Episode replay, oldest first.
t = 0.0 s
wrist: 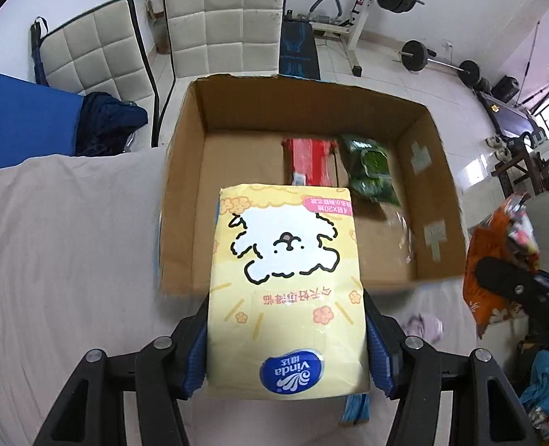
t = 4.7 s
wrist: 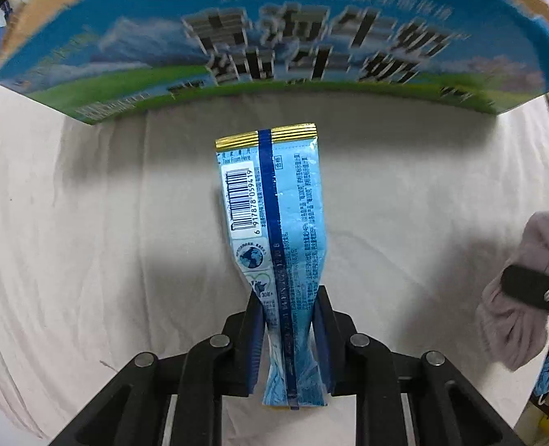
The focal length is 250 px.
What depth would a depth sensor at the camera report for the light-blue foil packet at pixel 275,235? 103 mm
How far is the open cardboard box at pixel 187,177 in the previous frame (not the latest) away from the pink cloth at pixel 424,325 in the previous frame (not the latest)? 397 mm
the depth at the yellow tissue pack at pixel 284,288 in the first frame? 90 mm
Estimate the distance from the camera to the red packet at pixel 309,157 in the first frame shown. 338 mm
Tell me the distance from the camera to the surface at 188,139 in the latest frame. 142 mm
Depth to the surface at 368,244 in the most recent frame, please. 141 mm
